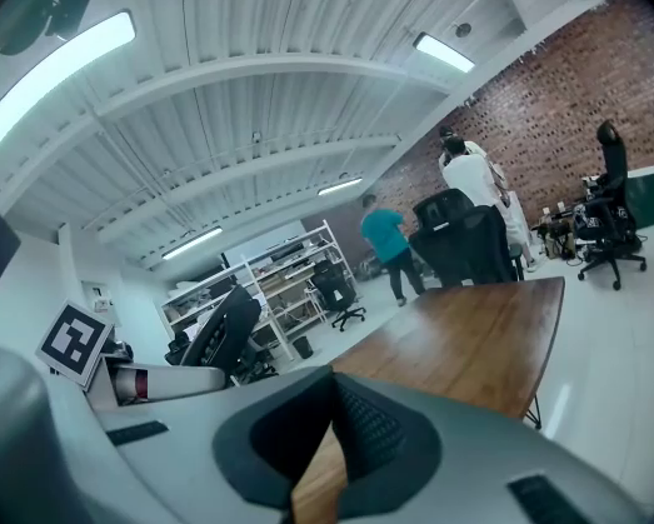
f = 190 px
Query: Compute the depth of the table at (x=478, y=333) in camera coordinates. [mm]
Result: Roughly 368 millimetres
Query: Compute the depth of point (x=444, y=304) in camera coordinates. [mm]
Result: Roughly 603 millimetres
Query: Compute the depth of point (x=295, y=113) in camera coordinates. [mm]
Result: Roughly 1842 millimetres
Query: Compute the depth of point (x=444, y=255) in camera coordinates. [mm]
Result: Roughly 935 millimetres
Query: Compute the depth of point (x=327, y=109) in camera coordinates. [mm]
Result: Roughly 1977 millimetres
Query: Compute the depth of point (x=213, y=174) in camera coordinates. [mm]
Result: Roughly 2088 millimetres
